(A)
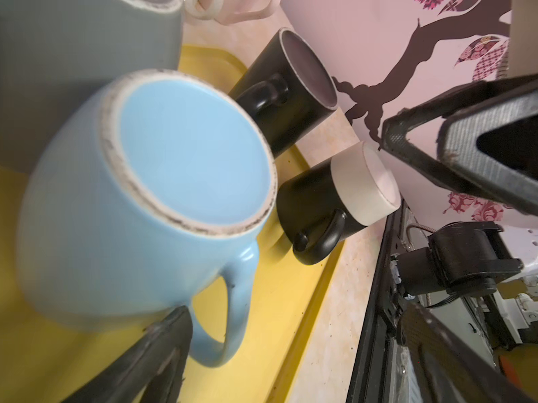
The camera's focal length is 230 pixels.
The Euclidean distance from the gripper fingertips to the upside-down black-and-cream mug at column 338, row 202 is 12.0 cm.
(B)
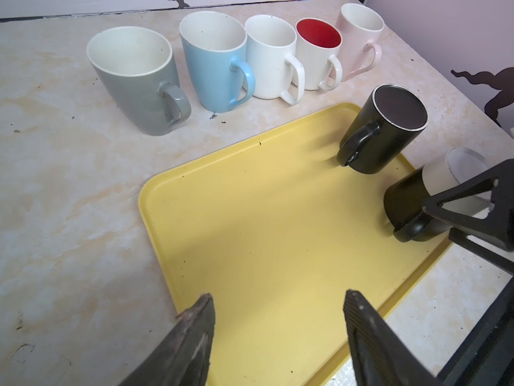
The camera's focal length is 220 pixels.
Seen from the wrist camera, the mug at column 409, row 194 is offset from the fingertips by 17.1 cm right.
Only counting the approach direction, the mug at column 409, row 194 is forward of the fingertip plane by 18.2 cm.
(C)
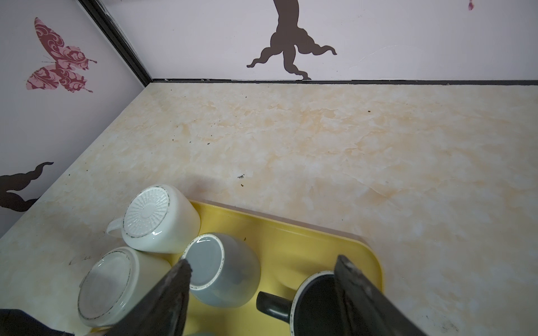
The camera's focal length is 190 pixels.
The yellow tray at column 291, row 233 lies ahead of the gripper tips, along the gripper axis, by 15.7 cm.
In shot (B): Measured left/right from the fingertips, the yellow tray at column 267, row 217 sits 1.3 cm left.
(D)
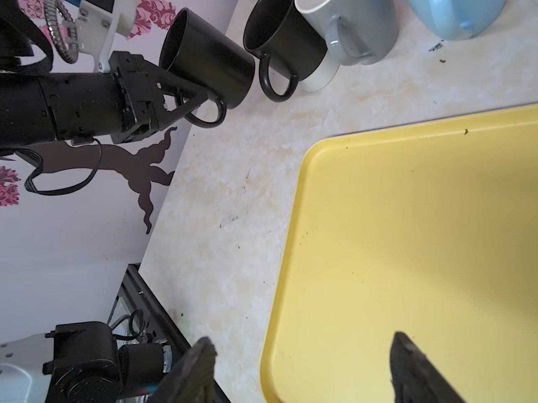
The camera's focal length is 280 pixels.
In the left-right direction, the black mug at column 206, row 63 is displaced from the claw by 11.4 cm left.
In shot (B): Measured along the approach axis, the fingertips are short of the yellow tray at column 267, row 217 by 16.8 cm.
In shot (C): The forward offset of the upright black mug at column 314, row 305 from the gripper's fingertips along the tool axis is 3.4 cm.
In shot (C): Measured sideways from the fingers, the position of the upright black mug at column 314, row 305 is 4.6 cm right.
